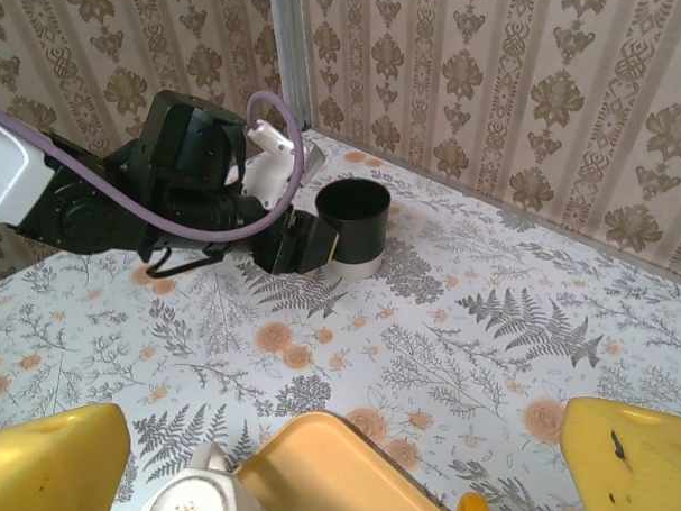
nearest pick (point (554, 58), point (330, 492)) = point (330, 492)
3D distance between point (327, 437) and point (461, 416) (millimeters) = 129
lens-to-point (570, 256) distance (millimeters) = 567
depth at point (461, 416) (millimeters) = 413
